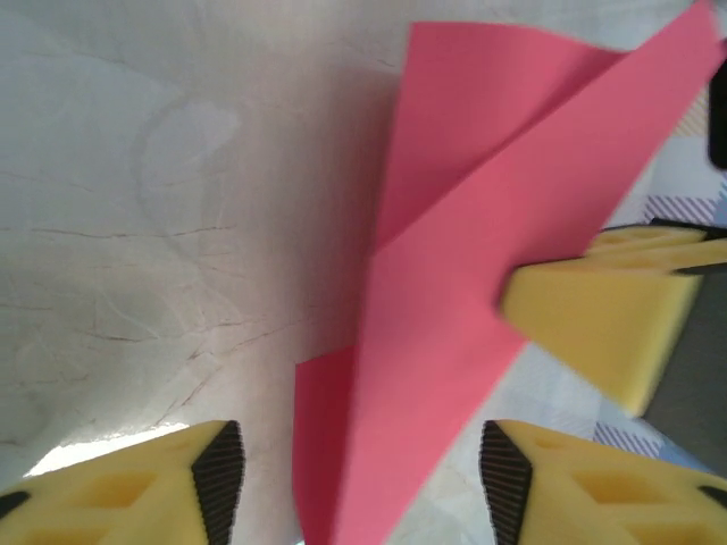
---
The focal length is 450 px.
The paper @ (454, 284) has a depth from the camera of 11.8 cm.
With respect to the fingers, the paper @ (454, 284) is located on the right.
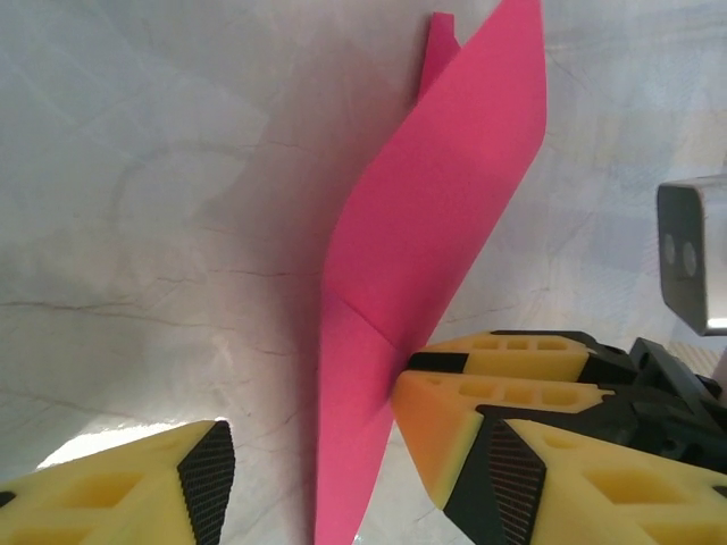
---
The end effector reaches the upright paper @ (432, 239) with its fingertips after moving 2.5 cm right, 1.7 cm up and 7.2 cm forward.
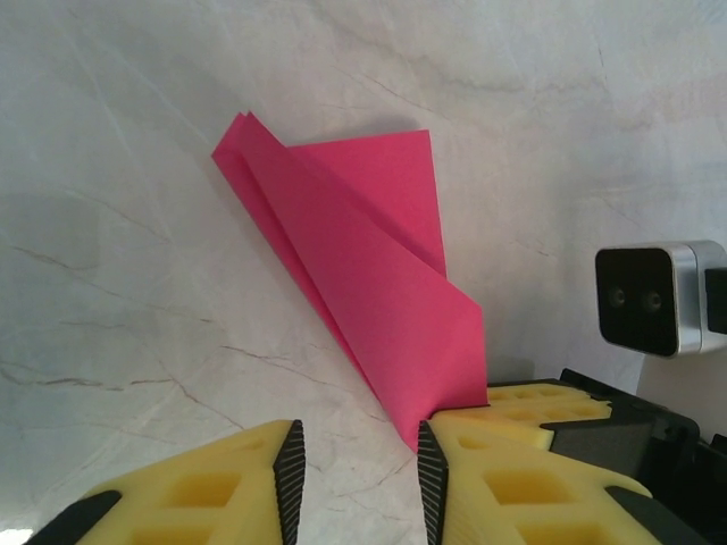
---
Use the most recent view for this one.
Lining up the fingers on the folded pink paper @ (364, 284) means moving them 0.2 cm right and 0.8 cm up.
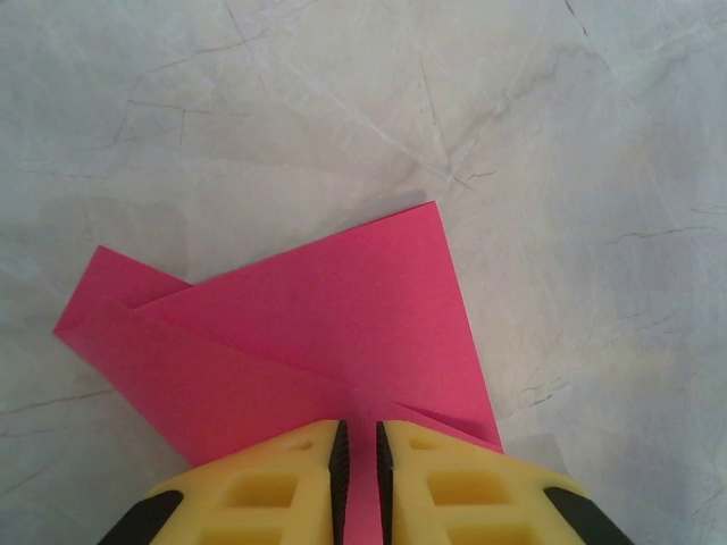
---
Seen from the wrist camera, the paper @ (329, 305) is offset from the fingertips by 0.6 cm left.
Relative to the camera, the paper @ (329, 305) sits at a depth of 8.8 cm.
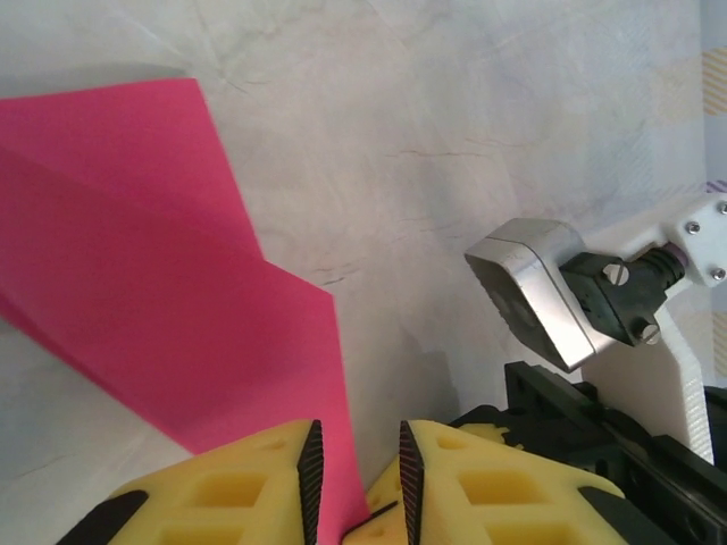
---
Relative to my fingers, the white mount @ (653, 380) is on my right.
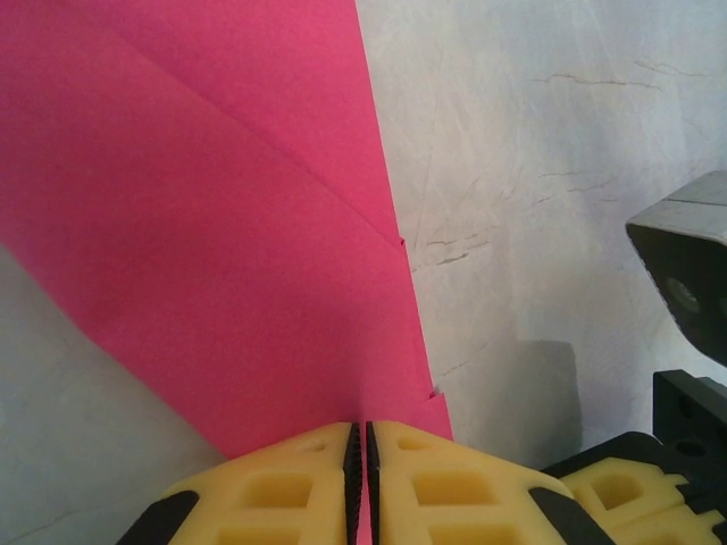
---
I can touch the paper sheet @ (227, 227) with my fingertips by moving 2.3 cm left, 4.6 cm up and 0.3 cm forward.
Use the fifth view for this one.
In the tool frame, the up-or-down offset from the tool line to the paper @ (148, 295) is 1.9 cm up.
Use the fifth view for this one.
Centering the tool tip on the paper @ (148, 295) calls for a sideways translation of 5.3 cm left.
